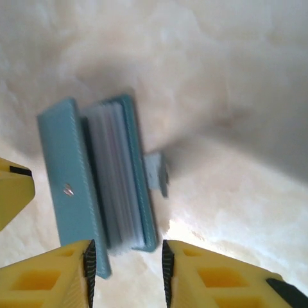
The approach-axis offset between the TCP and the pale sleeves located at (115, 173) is 7 cm.
